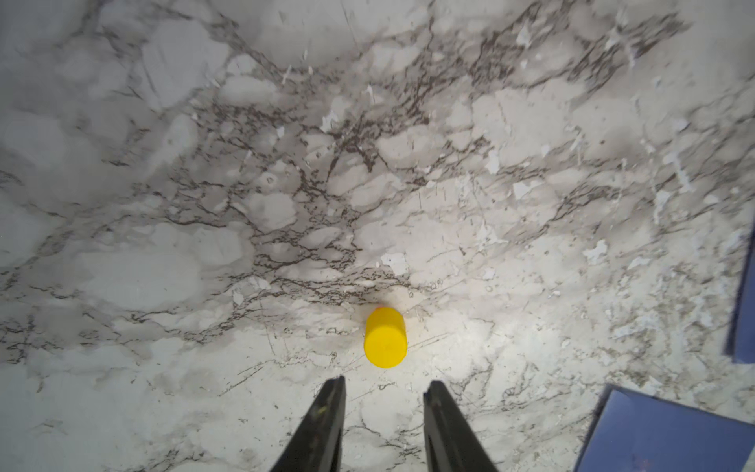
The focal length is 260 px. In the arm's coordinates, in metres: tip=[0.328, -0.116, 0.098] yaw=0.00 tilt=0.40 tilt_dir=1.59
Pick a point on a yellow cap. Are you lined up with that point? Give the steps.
Yellow cap: pixel (386, 345)
Going straight down, the gripper lands at: (382, 328)
Gap right in the picture ≈ 0.003 m
Gap up in the picture ≈ -0.009 m
Picture right, in the arm's axes = (cos(yaw), sin(yaw)) = (cos(0.00), sin(0.00)) = (1.000, 0.000)
Picture up, in the arm's axes = (-sin(yaw), cos(yaw)) = (0.000, 1.000)
Move = gap right × picture right + gap up × picture up = 0.003 × (1.000, 0.000) + (-0.009) × (0.000, 1.000) = (0.003, -0.009) m
Target = tip + move = (0.328, -0.116) + (0.003, -0.009) = (0.331, -0.125) m
Length of the move = √(0.003² + (-0.009)²) = 0.009 m
Lined up (within 0.02 m)? 0.009 < 0.02, so yes
